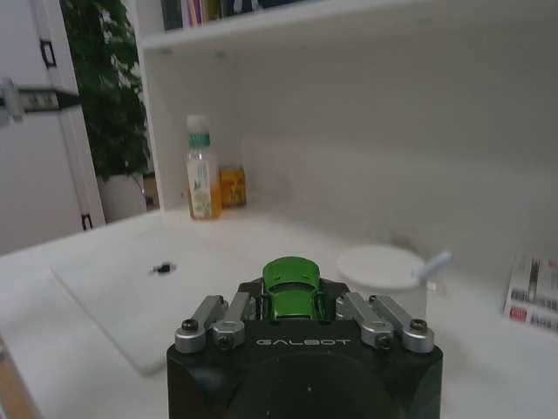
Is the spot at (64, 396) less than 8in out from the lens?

no

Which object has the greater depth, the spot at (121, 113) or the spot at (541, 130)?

the spot at (121, 113)

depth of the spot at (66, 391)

12.0in

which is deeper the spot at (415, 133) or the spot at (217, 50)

the spot at (217, 50)

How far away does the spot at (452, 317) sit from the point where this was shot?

15.3in

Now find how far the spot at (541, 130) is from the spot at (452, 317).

11.5in

